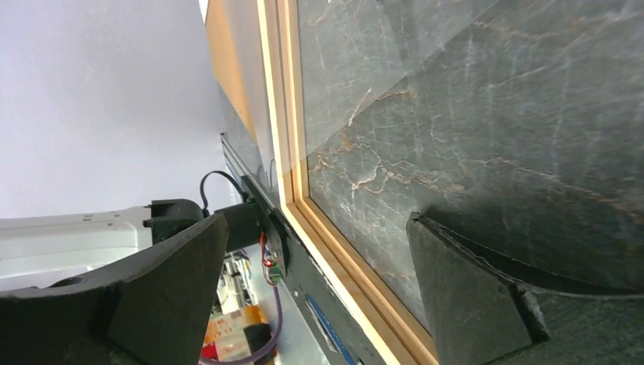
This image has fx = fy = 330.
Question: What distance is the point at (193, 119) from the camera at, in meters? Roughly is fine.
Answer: 0.68 m.

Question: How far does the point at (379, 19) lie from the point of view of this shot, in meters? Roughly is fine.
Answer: 0.14 m.

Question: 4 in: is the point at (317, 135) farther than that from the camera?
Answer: Yes.

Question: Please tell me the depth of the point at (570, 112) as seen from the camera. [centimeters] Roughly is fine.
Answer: 8 cm.

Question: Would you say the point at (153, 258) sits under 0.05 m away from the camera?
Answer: No.

